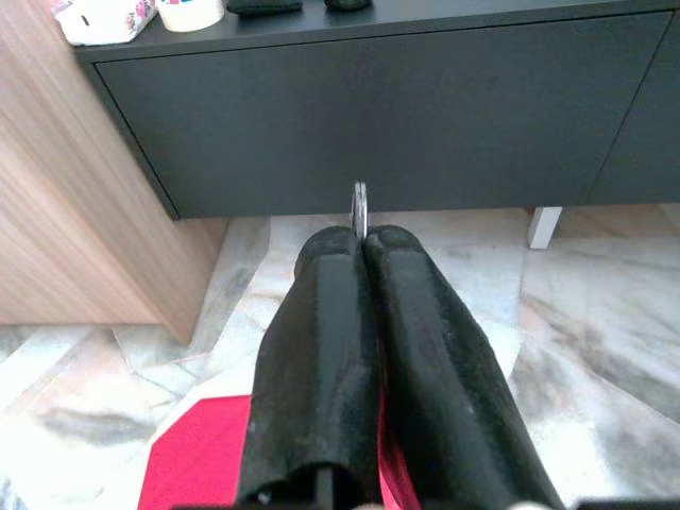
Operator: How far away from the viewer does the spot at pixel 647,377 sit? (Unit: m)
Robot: 0.768 metres
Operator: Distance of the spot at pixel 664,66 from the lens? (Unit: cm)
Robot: 56.6 centimetres
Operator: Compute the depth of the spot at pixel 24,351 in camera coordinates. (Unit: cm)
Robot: 96.5 centimetres
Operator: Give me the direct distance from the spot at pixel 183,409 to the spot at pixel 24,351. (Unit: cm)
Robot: 43.6 centimetres
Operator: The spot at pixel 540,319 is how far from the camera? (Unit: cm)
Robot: 86.3 centimetres
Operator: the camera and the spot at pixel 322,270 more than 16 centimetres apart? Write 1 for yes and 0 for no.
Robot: 0
